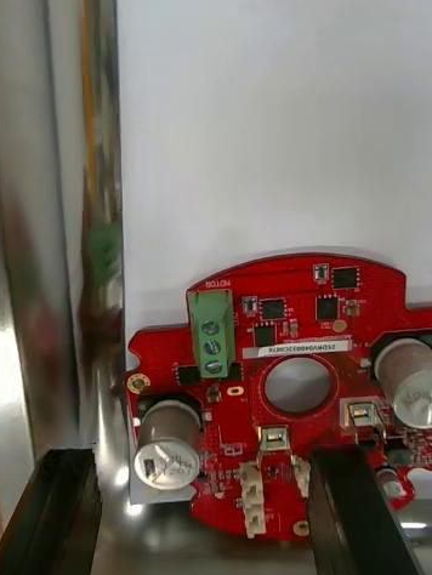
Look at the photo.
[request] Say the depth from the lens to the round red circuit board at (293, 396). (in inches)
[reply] About 5.3 inches.
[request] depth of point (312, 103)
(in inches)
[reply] About 3.9 inches.
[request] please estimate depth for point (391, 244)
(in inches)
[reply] About 4.6 inches.
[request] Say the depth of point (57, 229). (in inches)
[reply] About 3.7 inches.
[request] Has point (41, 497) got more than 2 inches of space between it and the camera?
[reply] Yes.
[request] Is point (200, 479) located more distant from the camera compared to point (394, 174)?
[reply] Yes.
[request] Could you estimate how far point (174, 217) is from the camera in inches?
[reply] About 4.3 inches.
